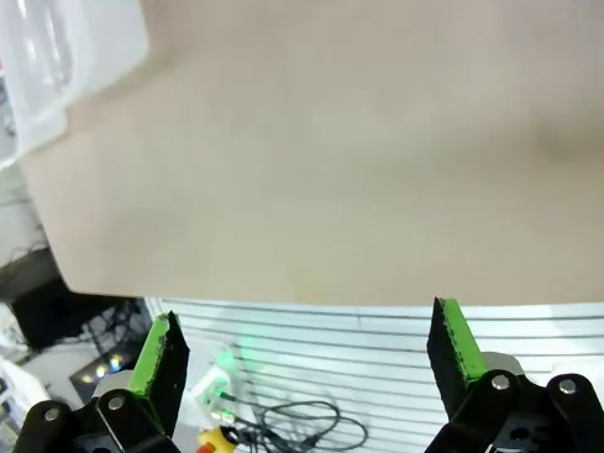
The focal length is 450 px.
Q: Give me the range from the camera to the spot at pixel 58,325. A rough figure will do.
A: Close to 68 inches.
Q: Give me the range from the camera to the spot at pixel 340,304. A rough figure will do.
A: Close to 20 inches.
Q: Give me the range from the camera to the spot at pixel 457,436. A rough figure will do.
A: Close to 3 inches.
Q: Give me the range from the camera to the spot at pixel 421,377. A rough figure will do.
A: Close to 26 inches.
Q: Give me the range from the camera to the spot at pixel 73,362. A rough figure will do.
A: Close to 90 inches.
